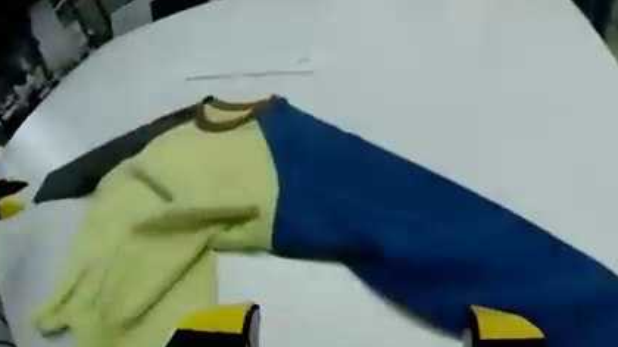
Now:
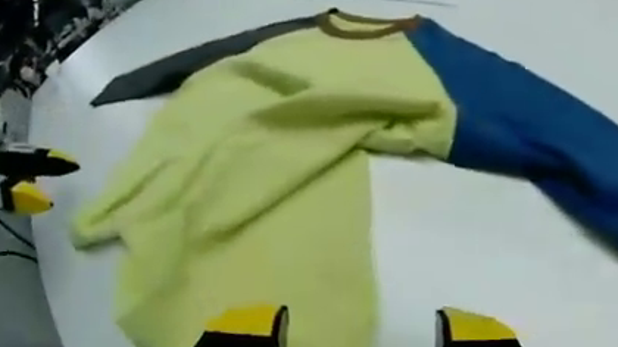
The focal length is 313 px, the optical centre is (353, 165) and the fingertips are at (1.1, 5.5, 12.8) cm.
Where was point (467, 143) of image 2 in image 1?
[286, 237]
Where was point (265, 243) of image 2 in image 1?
[155, 329]
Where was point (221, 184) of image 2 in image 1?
[121, 287]
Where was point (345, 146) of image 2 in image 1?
[198, 248]
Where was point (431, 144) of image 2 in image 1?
[259, 241]
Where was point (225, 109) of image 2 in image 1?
[126, 213]
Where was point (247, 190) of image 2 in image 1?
[139, 290]
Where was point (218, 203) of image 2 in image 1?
[121, 302]
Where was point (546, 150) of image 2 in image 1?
[355, 235]
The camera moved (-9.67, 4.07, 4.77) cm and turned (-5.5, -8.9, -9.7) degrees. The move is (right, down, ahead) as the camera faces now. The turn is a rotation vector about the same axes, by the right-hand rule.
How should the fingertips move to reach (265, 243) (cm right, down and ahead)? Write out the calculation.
Match in image 1: (155, 329)
Lens distortion: too large to triangulate
Depth: about 18.4 cm
Right of the camera: about -5.4 cm
Down from the camera: about 4.8 cm
From the fingertips = (right, down, depth) - fingertips = (-5.4, 4.8, 18.4) - (1.1, 5.5, 12.8) = (-6.5, -0.7, 5.6) cm
Would closing now pinch that exact spot? no
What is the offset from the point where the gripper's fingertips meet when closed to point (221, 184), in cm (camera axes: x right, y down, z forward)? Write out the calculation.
Match in image 1: (121, 287)
Lens distortion: too large to triangulate
Depth: about 20.5 cm
Right of the camera: about -9.3 cm
Down from the camera: about 1.3 cm
From the fingertips = (right, down, depth) - fingertips = (-9.3, 1.3, 20.5) - (1.1, 5.5, 12.8) = (-10.4, -4.2, 7.7) cm
Would closing now pinch that exact spot? no
